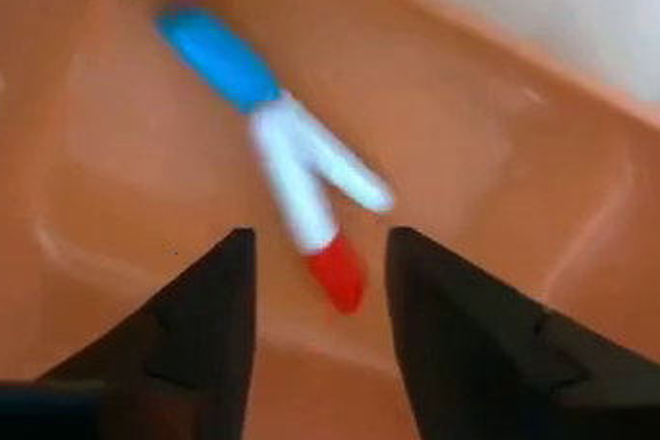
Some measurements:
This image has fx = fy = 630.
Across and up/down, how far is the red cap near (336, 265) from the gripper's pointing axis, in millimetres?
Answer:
Right by 19 millimetres, then down by 51 millimetres.
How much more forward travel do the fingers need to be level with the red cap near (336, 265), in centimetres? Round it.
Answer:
Approx. 8 centimetres.
